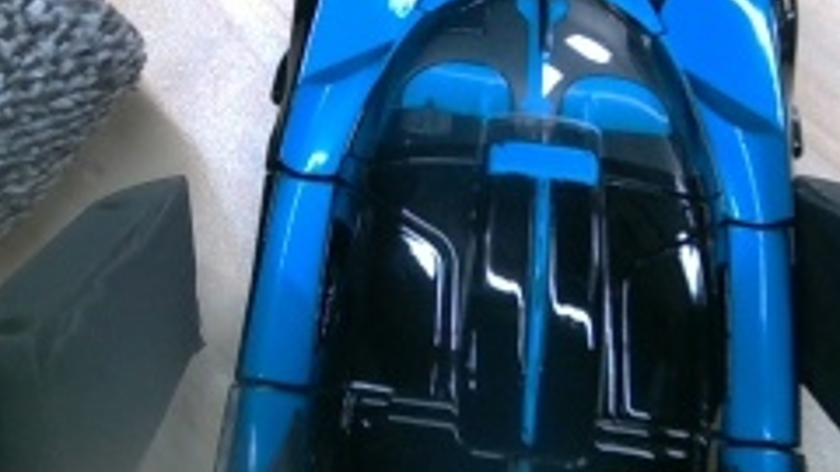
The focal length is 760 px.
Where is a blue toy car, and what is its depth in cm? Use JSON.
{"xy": [512, 410], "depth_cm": 7.0}
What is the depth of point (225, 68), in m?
0.12
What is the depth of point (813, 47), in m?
0.12
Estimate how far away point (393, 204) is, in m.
0.08
